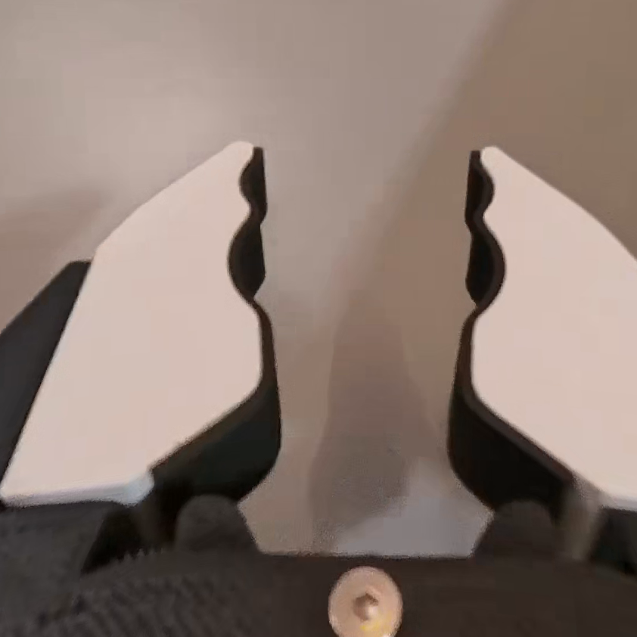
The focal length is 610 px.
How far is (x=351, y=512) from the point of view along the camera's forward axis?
18.5cm

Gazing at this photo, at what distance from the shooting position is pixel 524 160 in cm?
19.8

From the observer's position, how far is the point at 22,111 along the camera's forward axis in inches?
10.09

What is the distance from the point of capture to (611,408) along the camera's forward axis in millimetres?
74

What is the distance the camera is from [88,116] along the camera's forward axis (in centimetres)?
24.7

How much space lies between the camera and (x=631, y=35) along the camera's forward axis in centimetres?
19.9

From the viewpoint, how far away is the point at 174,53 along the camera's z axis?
247mm

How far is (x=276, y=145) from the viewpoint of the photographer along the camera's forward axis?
0.22 meters

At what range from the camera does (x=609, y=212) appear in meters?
0.19
